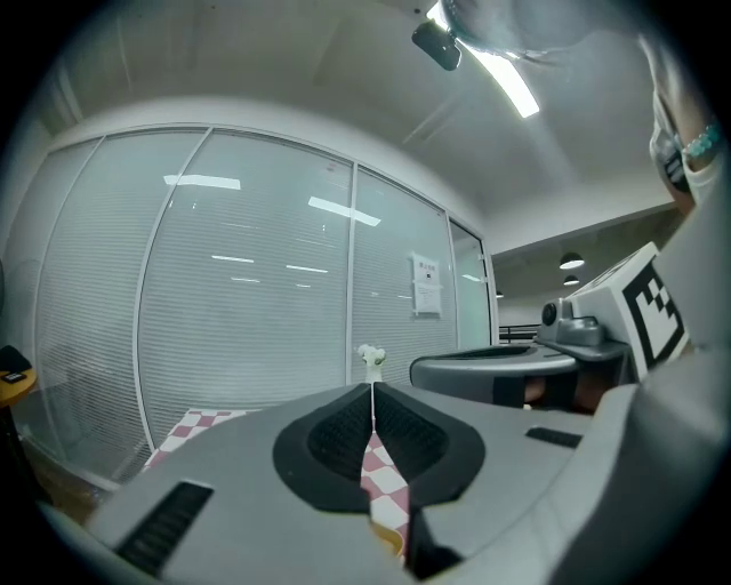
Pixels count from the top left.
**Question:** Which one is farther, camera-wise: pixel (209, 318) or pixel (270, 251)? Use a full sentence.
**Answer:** Of pixel (209, 318) and pixel (270, 251), the one farther from the camera is pixel (270, 251).

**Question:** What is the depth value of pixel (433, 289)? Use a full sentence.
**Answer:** From where the picture was taken, pixel (433, 289) is about 1386 millimeters away.

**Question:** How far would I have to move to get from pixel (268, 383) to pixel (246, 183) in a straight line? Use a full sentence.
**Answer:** Measured in 3D, the distance from pixel (268, 383) to pixel (246, 183) is 1087 millimeters.

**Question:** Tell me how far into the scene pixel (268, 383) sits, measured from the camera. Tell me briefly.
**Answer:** Judging by eye, pixel (268, 383) is 705 millimeters from the camera.

